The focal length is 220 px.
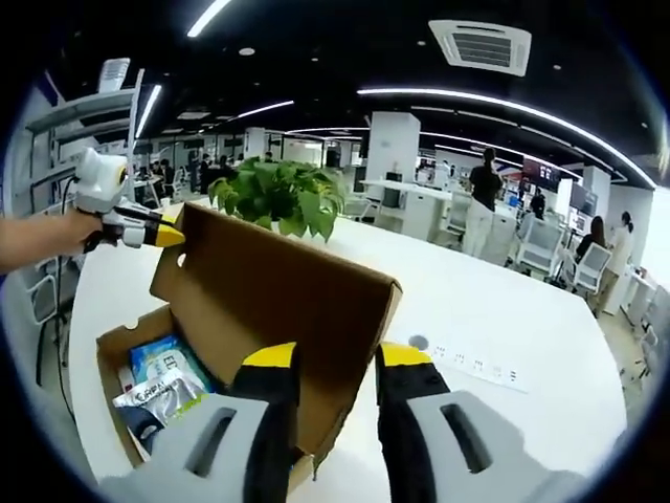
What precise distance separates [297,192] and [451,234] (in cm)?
299.3

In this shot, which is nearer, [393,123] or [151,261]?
[151,261]

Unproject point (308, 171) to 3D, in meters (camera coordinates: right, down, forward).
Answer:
(-0.072, -0.200, 0.550)

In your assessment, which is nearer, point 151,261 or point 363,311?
point 363,311

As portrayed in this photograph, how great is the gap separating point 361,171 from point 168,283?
555.6 centimetres

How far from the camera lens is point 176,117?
4191 mm

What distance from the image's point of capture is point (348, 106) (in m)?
4.926

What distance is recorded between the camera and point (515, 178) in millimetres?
4307

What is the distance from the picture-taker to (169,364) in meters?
0.213

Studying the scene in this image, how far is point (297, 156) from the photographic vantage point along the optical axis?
216.14 inches

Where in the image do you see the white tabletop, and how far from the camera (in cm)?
[503,314], 42.8 cm

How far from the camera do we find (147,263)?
51.3 cm

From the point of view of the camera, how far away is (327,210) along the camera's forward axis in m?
0.605

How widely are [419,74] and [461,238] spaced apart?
8.796ft

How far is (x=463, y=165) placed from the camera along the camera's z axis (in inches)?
199.43

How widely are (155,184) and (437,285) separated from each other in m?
5.660

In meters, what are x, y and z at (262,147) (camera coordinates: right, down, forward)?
(-2.086, -2.843, 5.543)

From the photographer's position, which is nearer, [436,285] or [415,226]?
[436,285]
